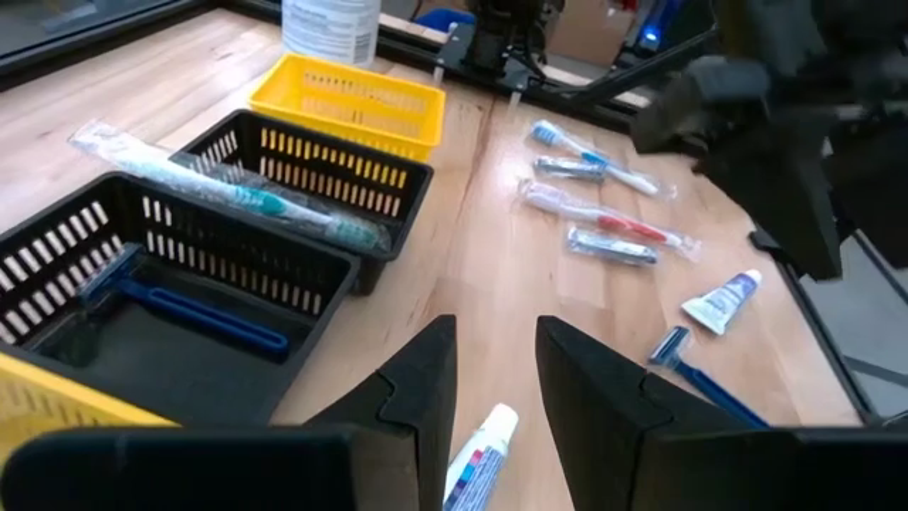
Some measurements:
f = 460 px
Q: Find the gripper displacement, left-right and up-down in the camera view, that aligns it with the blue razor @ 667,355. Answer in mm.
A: Right by 140 mm; down by 122 mm.
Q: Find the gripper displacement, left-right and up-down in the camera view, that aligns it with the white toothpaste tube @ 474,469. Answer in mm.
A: Left by 2 mm; down by 119 mm.
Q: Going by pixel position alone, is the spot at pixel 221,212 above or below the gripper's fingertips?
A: Above.
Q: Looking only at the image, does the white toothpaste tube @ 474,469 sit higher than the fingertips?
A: No.
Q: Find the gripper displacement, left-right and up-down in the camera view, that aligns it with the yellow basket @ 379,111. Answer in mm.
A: Left by 89 mm; up by 38 mm.
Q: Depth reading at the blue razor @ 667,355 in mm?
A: 328 mm.
